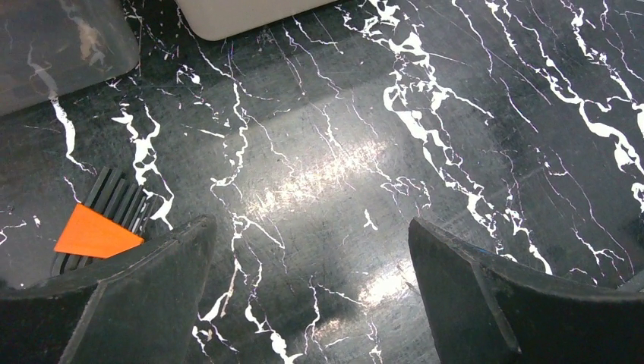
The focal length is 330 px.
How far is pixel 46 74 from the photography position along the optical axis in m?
0.197

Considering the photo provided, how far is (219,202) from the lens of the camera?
8.82 inches

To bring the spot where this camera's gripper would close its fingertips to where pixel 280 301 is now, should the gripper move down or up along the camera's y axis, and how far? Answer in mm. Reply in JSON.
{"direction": "down", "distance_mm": 59}

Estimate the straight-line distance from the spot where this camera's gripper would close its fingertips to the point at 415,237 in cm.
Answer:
4.6

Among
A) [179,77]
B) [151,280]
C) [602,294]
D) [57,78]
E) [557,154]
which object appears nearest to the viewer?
[602,294]

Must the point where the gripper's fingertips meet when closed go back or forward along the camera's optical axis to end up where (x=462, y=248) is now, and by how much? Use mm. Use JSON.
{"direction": "back", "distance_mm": 46}

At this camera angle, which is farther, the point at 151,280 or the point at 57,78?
the point at 57,78

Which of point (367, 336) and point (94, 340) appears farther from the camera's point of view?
point (367, 336)

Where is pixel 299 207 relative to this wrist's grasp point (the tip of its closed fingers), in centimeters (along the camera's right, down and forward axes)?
(-0.9, -0.2, 8.0)

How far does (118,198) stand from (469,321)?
21.1 cm

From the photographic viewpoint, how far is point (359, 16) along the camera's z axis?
26.8 centimetres

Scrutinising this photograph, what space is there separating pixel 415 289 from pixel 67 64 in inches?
10.42

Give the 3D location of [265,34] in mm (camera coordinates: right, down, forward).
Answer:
(-39, -118, 255)

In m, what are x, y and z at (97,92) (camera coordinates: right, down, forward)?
(-0.155, -0.066, 0.231)

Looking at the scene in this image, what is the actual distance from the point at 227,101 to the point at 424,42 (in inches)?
6.60

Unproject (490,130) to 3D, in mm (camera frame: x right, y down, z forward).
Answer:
(138, -44, 259)

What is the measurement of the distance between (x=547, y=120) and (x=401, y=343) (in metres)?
0.213

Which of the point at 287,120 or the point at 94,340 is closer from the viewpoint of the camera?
the point at 94,340

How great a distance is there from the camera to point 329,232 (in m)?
0.228

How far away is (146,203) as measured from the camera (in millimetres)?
217

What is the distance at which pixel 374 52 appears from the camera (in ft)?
0.861

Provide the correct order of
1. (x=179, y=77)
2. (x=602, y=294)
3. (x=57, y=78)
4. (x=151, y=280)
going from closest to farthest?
(x=602, y=294), (x=151, y=280), (x=57, y=78), (x=179, y=77)

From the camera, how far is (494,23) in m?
0.282

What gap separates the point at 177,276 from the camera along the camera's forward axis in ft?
0.358

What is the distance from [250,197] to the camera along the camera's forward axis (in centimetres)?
22.7

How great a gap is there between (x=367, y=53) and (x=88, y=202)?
227 millimetres

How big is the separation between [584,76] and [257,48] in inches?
10.97
